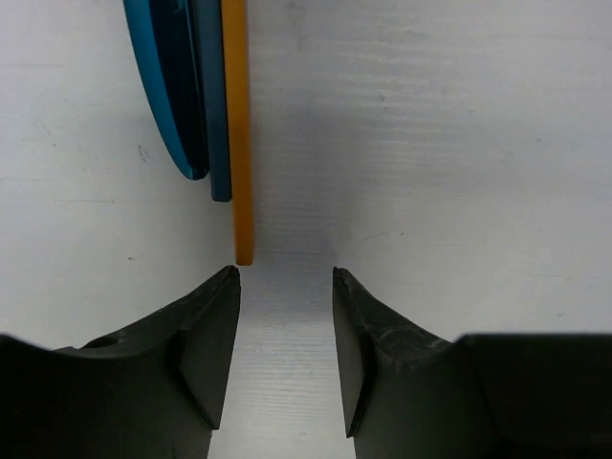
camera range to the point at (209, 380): 107 millimeters
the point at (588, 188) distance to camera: 133 millimeters
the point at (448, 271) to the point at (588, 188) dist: 58 millimeters
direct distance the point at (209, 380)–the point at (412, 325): 59 millimeters
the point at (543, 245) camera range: 150 millimeters
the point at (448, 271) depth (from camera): 160 millimeters
